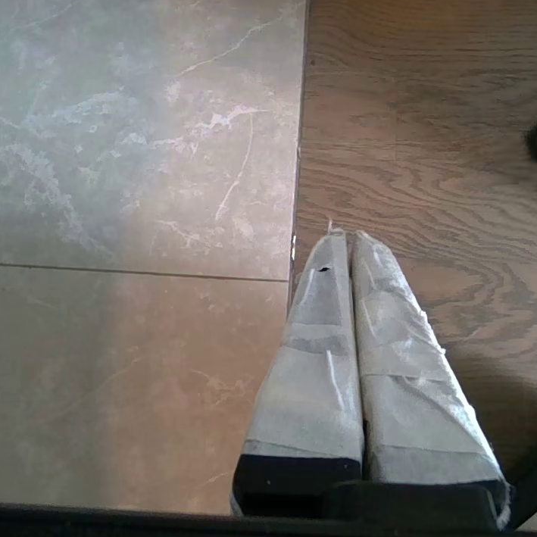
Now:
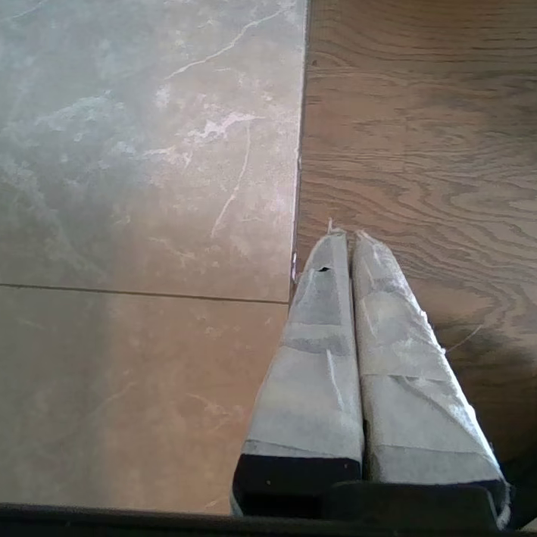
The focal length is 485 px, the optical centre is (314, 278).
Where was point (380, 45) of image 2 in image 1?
[372, 47]
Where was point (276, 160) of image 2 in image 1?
[276, 150]
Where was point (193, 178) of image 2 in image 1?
[199, 166]
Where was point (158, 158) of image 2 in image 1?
[167, 148]
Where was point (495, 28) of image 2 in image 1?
[476, 32]
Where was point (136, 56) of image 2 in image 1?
[148, 57]
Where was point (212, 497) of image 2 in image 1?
[213, 473]
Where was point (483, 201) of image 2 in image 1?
[470, 186]
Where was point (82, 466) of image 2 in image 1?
[85, 442]
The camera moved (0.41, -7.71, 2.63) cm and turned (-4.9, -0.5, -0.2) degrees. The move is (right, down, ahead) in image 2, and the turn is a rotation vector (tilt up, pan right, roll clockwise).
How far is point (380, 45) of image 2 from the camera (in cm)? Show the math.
In image 1: (372, 47)
Lens distortion: small
With the camera's turn undone = (372, 47) rotated by (4.9, 0.5, 0.2) degrees = (380, -6)
Disparity in y = -6 - 45 = -51 px
Pixels from centre = -6 - 278 = -284 px
Depth = (focal length * move down - pixels from centre * move ahead) / disparity = (485 * (-7.71) - (-284) * 2.63) / (-51) = (-3739.35 - (-746.92)) / (-51) = -2992.43 / (-51) = 58.7 cm
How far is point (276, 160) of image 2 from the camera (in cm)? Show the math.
In image 1: (276, 150)
Lens distortion: small
With the camera's turn undone = (276, 150) rotated by (4.9, 0.5, 0.2) degrees = (280, 104)
Disparity in y = 104 - 160 = -56 px
Pixels from centre = 104 - 278 = -174 px
Depth = (focal length * move down - pixels from centre * move ahead) / disparity = (485 * (-7.71) - (-174) * 2.63) / (-56) = (-3739.35 - (-457.62)) / (-56) = -3281.73 / (-56) = 58.6 cm
